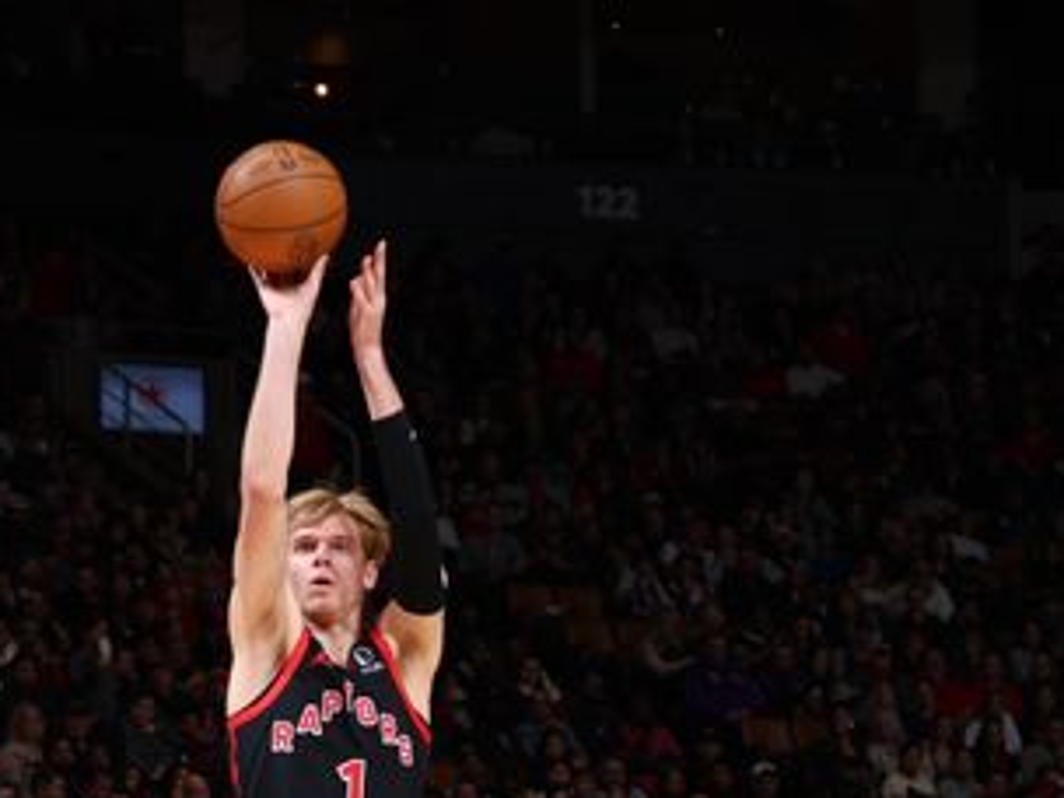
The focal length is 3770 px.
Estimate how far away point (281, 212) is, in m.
7.887
